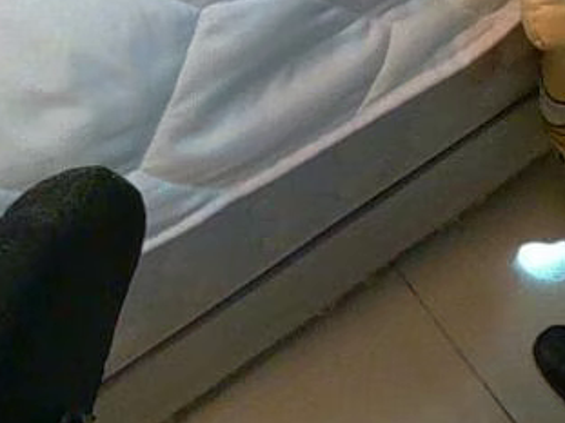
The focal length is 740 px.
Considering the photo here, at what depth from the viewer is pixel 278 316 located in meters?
0.70

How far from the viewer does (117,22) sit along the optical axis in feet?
1.07

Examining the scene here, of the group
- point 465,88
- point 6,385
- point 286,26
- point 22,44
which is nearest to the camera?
point 6,385

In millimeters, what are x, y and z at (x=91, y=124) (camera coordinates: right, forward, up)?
(-86, 338, 40)

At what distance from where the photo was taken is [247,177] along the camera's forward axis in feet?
1.33

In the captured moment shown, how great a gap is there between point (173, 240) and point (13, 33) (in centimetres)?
13.9

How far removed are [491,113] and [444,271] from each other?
1.042 feet

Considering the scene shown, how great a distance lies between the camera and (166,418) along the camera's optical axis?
0.84 metres

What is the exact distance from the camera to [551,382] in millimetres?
798

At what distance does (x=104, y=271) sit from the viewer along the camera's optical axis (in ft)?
0.29

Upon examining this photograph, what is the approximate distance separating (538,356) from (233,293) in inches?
15.53

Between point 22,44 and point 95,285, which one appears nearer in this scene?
point 95,285

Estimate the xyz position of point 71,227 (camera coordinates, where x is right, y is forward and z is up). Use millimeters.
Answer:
(-23, 81, -2)

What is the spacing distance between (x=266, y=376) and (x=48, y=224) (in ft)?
2.56

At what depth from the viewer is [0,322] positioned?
68 millimetres

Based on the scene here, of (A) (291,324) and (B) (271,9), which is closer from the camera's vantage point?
(B) (271,9)

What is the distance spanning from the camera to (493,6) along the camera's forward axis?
1.322 ft

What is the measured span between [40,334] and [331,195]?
439 millimetres

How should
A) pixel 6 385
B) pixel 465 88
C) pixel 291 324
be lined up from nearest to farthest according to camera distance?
pixel 6 385 → pixel 465 88 → pixel 291 324

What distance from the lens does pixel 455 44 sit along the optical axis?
1.347 feet

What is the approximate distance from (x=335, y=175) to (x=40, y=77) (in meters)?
0.21

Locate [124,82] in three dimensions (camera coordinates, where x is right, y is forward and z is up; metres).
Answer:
(-0.071, 0.336, 0.059)

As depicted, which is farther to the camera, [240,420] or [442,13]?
[240,420]
